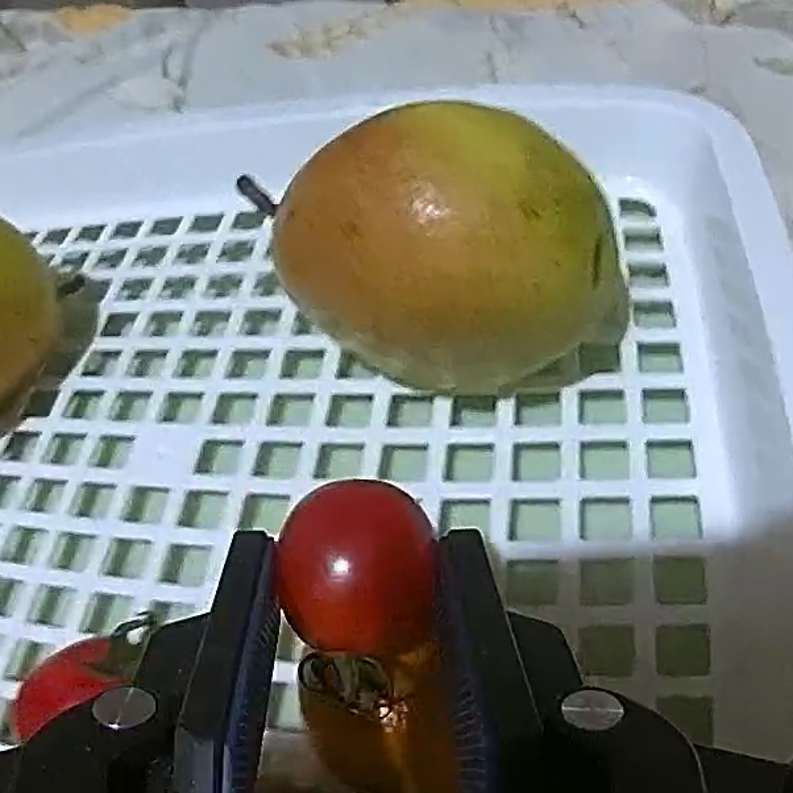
In terms of the image's left and right, which way does the white slotted tray at [671, 499] go to reach the yellow pear at [444, 237]?
a) left
b) right
a
The yellow pear at [444, 237] is the goal: which vertical direction on screen gets the white slotted tray at [671, 499] there?
a) down
b) up
b
Is the yellow pear at [444, 237] too wide for a parallel gripper with a 5 cm stroke?
a) Yes
b) No
a
